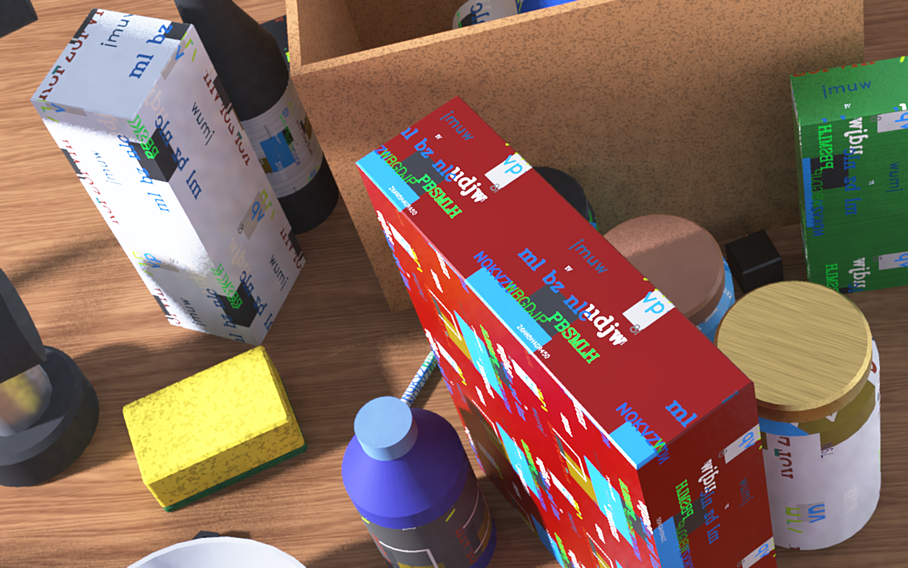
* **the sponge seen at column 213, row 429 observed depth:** 37.6 inches
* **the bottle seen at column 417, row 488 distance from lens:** 32.6 inches
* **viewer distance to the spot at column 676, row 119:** 35.9 inches
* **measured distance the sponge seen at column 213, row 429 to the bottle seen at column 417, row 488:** 7.0 inches
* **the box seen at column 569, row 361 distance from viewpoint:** 25.1 inches
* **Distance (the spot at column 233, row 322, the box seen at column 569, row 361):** 16.6 inches
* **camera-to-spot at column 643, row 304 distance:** 25.4 inches
